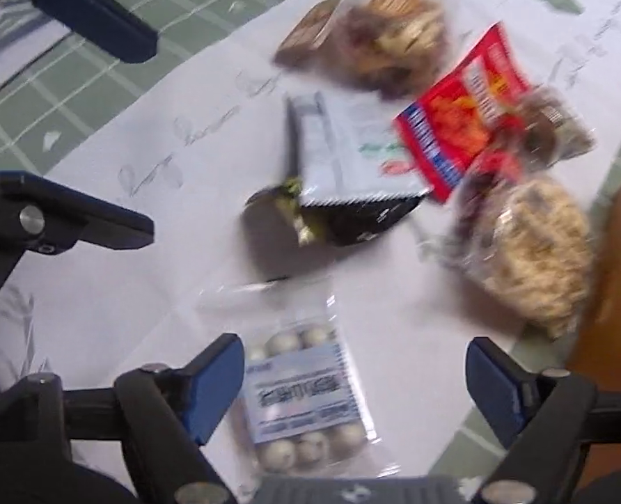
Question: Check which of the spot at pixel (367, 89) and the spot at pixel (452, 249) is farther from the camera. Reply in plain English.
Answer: In terms of distance to the camera, between the spot at pixel (367, 89) and the spot at pixel (452, 249) the larger belongs to the spot at pixel (367, 89).

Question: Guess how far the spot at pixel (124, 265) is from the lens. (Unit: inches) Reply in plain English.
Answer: The distance from the camera to the spot at pixel (124, 265) is 11.2 inches.

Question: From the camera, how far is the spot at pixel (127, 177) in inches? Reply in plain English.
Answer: Looking through the camera, the spot at pixel (127, 177) is about 12.4 inches away.

